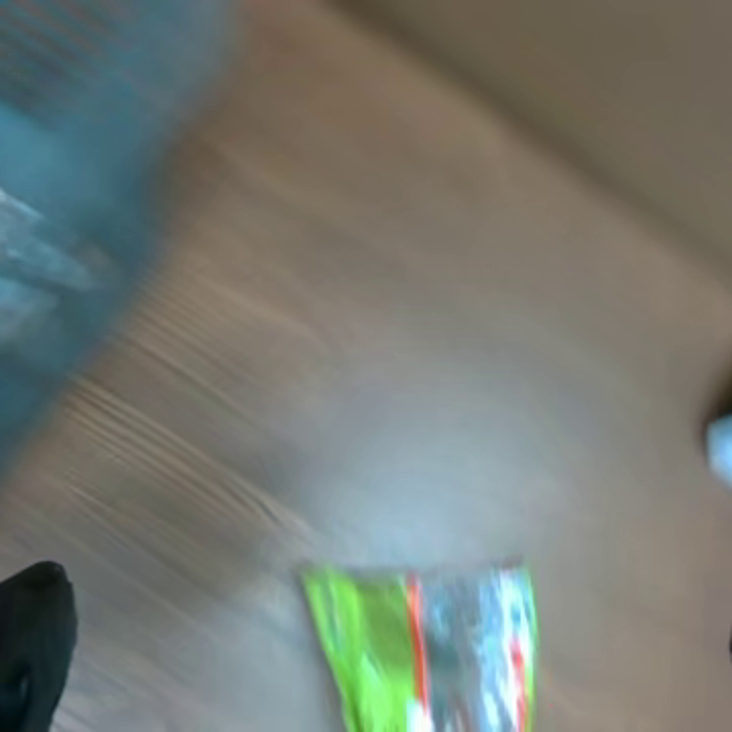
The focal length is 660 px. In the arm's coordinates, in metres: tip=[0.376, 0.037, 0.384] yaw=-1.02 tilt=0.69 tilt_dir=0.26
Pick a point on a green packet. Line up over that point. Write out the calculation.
Green packet: pixel (428, 637)
Where the gripper would land: (265, 525)
Gap right in the image ~ 0.116 m
Gap up in the image ~ -0.077 m
Image right, in the arm's axes = (cos(yaw), sin(yaw)) = (cos(-1.02), sin(-1.02)) = (0.523, -0.852)
Image up, in the arm's axes = (-sin(yaw), cos(yaw)) = (0.852, 0.523)
Move = gap right * image right + gap up * image up = 0.116 * (0.523, -0.852) + (-0.077) * (0.852, 0.523) = (-0.005, -0.139) m
Goal = tip + move = (0.376, 0.037) + (-0.005, -0.139) = (0.371, -0.102) m
Length of the move = sqrt((-0.005)**2 + (-0.139)**2) = 0.139 m
Lined up before moving (within 0.02 m)? 0.139 >= 0.02, so no
